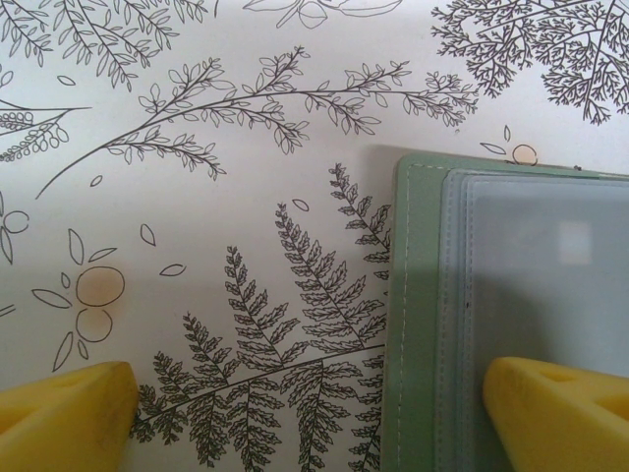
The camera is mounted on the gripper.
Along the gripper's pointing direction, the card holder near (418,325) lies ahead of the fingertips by 6mm.
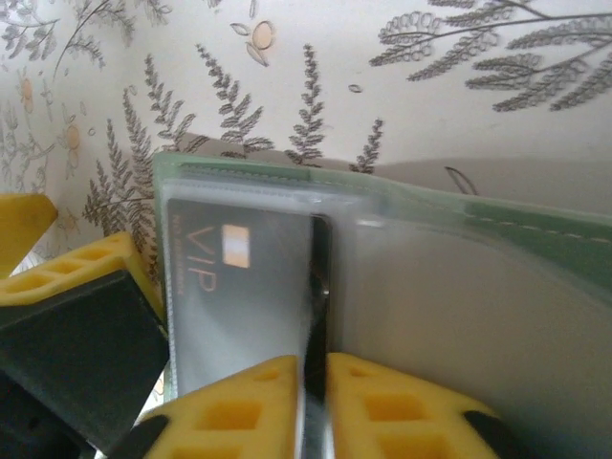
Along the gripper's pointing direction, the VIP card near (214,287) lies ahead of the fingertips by 26mm.
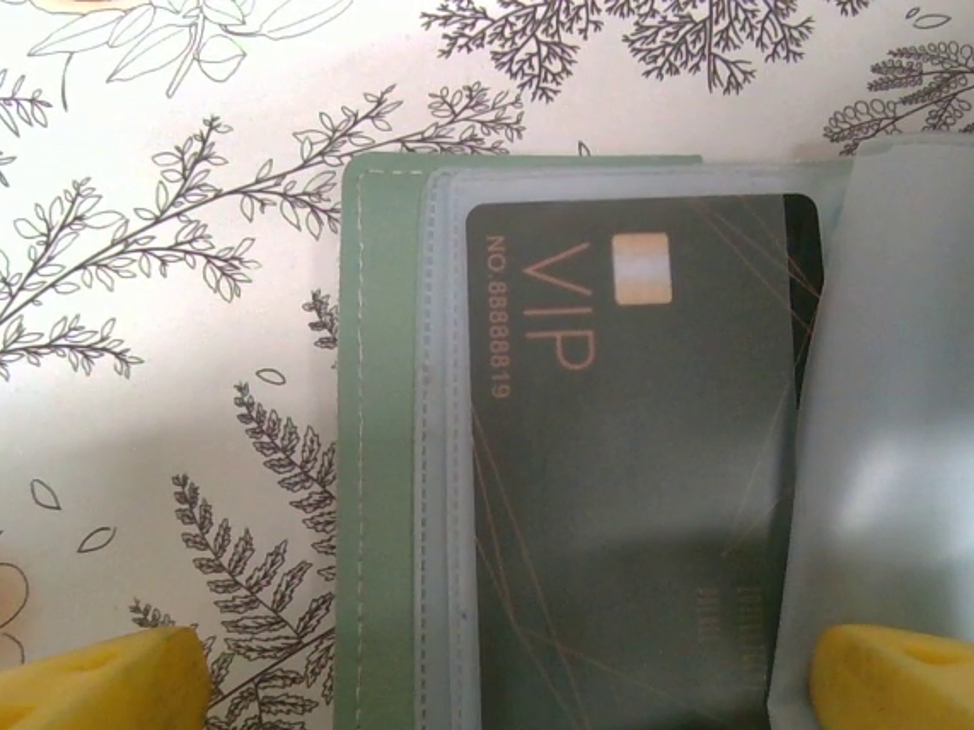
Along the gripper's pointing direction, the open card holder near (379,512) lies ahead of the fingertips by 15mm.
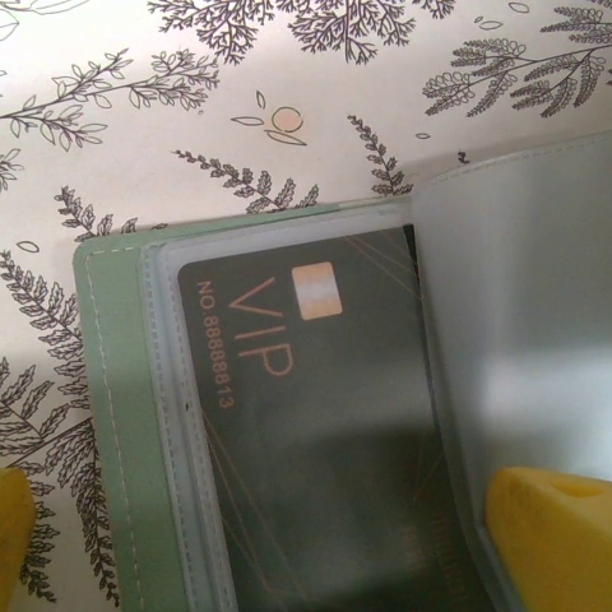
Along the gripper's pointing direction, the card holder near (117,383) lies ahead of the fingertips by 11mm.
